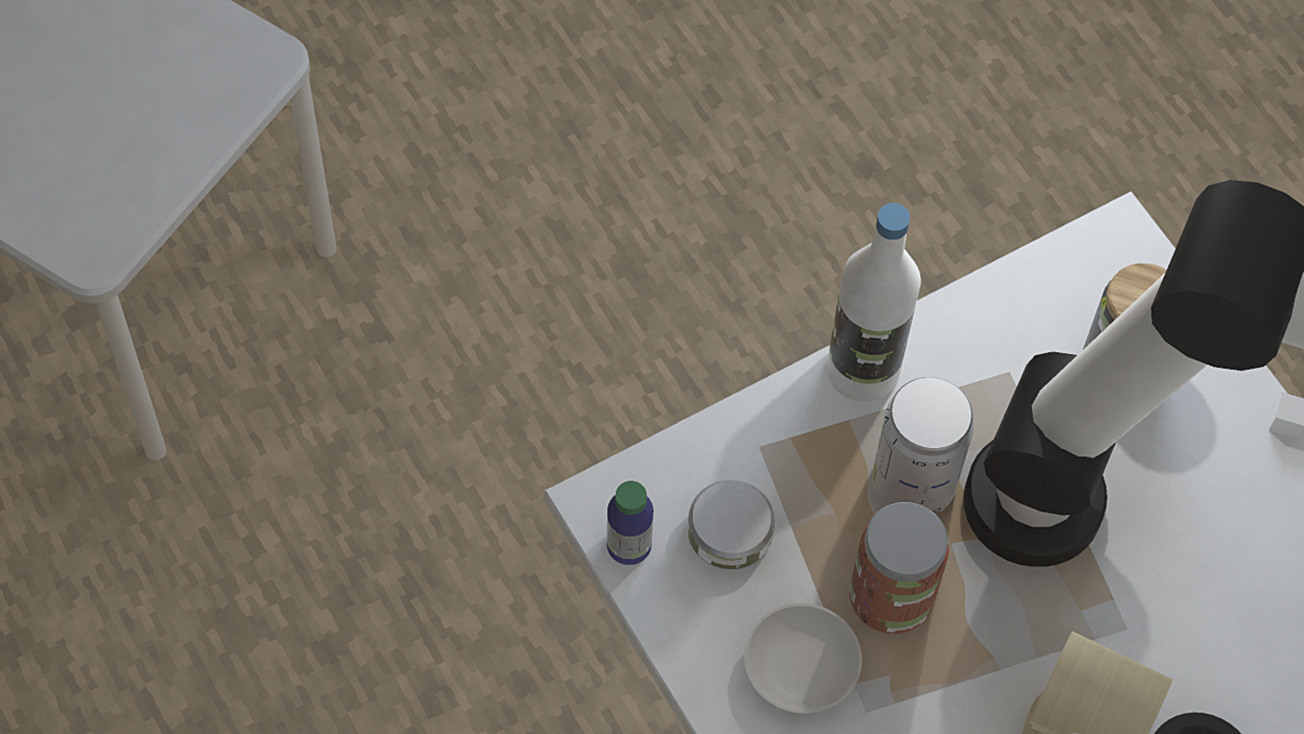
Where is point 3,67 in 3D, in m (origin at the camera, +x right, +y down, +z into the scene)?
(-0.801, -0.370, 3.227)

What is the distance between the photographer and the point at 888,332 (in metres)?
2.541

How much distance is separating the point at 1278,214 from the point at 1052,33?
5.857ft

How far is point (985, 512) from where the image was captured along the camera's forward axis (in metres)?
2.575

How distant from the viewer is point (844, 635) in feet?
8.299

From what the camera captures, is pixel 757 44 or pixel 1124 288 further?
pixel 757 44

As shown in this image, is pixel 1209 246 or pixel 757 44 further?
pixel 757 44

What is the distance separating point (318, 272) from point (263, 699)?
63.0 centimetres

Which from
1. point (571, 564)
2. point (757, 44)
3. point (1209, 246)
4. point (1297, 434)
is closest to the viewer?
point (1209, 246)

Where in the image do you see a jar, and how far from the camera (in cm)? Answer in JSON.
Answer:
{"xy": [923, 444], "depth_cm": 247.6}

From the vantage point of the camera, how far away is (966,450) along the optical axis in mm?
2512

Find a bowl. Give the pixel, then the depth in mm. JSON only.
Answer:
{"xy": [803, 658], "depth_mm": 2531}

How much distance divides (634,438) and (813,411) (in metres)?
0.879

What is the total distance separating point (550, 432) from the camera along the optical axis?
3522 mm

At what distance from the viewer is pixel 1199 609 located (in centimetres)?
257.0

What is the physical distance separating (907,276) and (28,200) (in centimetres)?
118.9

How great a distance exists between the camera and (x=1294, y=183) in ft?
12.258

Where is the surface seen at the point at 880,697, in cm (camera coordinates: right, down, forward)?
(22.0, 31.8, 251.9)

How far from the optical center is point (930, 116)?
3776 millimetres
